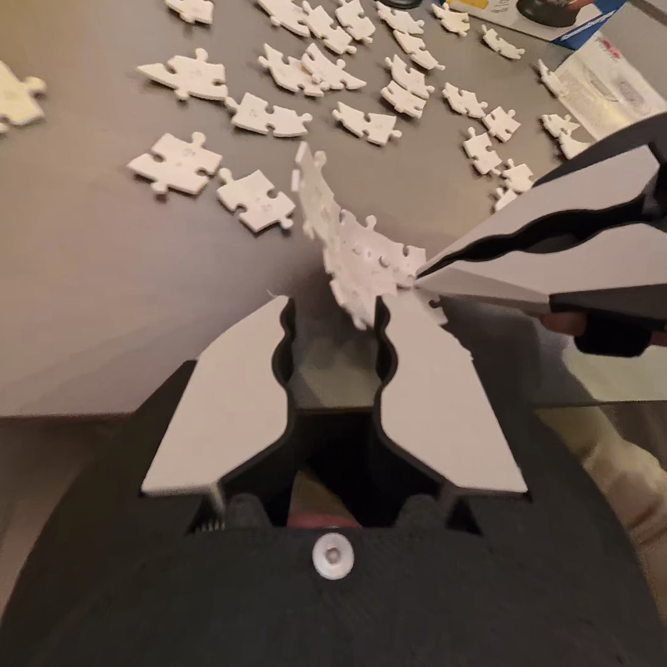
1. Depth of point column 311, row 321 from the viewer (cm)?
Looks like 15.7 cm.
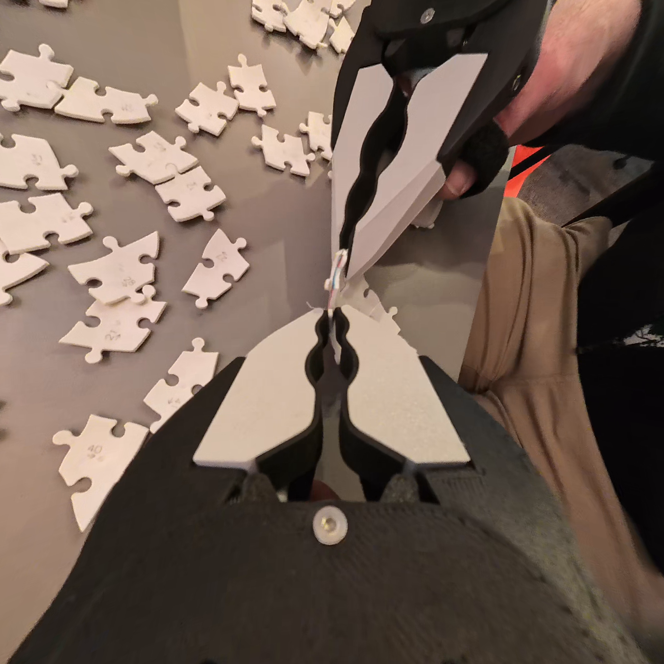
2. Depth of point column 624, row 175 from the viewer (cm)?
Looks like 196.1 cm.
